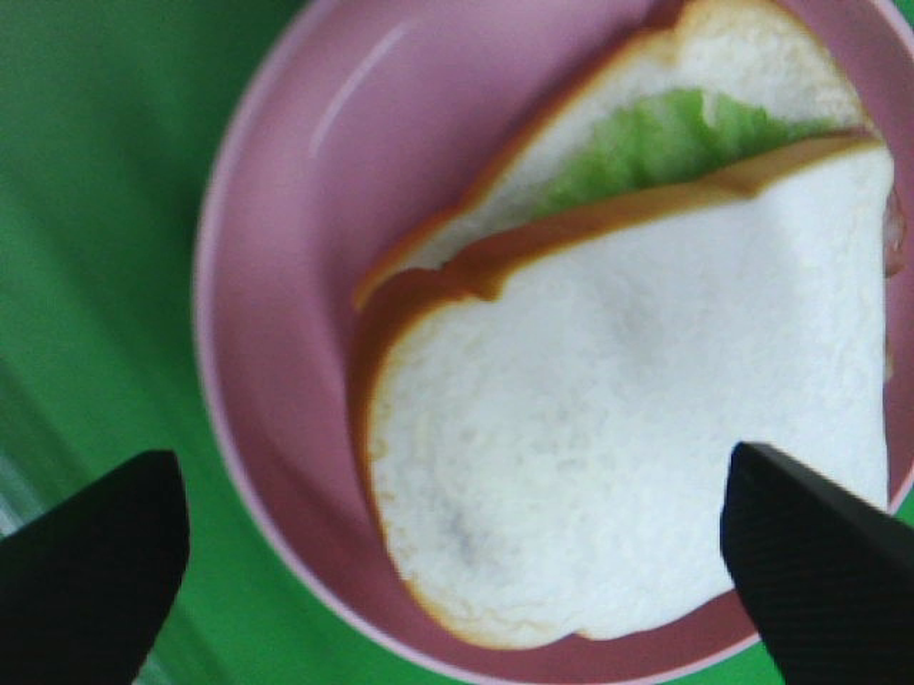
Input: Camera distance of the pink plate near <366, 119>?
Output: Close to 0.174 m.
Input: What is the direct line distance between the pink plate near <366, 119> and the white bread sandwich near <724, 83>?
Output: It comes to 0.087 m.
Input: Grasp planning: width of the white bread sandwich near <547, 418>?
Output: That'd be about 0.135 m.
